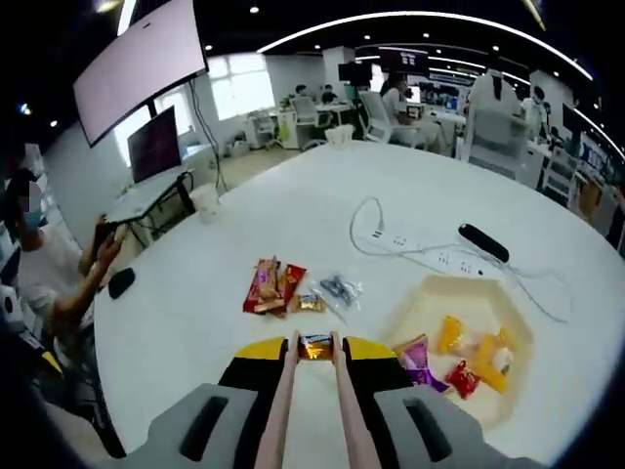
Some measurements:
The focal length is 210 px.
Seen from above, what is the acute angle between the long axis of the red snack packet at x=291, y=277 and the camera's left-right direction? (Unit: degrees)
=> 69
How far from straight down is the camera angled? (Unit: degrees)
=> 52
